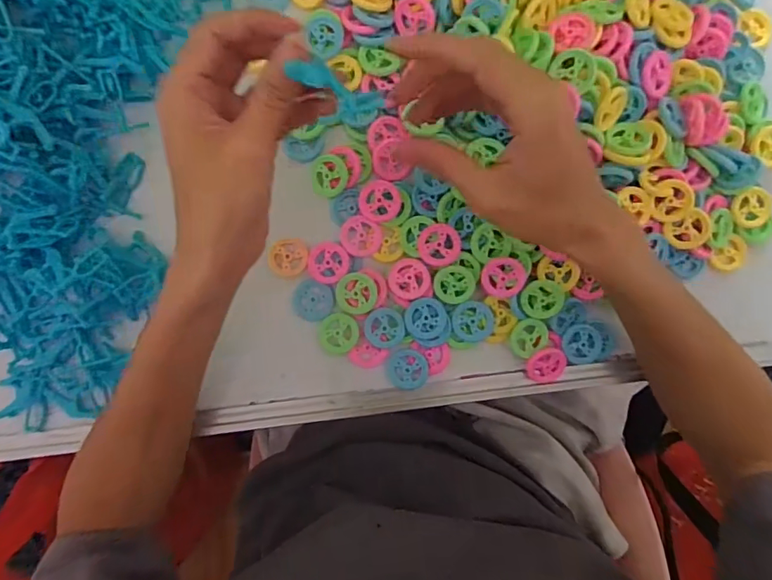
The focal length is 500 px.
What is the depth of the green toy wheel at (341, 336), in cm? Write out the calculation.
Opposite edges: (338, 312), (338, 355)
Physical size ≈ 3.1 cm
Size in pixels = 355 − 312 = 43 px
Distance from the camera = focal length × physical size / size in pixels = 500 × 3.1 / 43 = 36.0 cm
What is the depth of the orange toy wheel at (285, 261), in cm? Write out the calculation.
Opposite edges: (267, 257), (308, 257)
Physical size ≈ 3.0 cm
Size in pixels = 308 − 267 = 41 px
Distance from the camera = focal length × physical size / size in pixels = 500 × 3.0 / 41 = 36.6 cm
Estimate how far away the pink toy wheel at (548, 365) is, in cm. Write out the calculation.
Opposite edges: (525, 364), (567, 364)
Physical size ≈ 3.1 cm
Size in pixels = 567 − 525 = 42 px
Distance from the camera = focal length × physical size / size in pixels = 500 × 3.1 / 42 = 36.9 cm
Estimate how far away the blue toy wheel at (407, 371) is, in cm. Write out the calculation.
Opposite edges: (386, 369), (429, 369)
Physical size ≈ 3.1 cm
Size in pixels = 429 − 386 = 43 px
Distance from the camera = focal length × physical size / size in pixels = 500 × 3.1 / 43 = 36.0 cm
